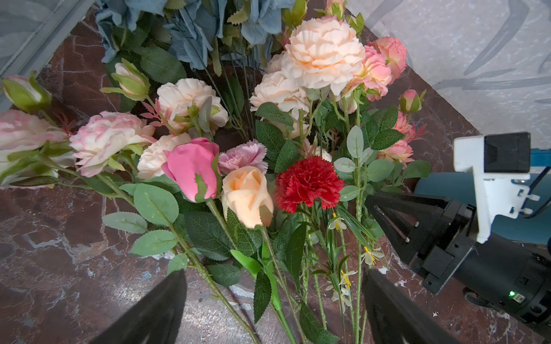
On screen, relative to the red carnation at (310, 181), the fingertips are lower.
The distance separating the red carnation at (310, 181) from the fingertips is 11 centimetres.
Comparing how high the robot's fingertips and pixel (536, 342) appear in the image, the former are higher.
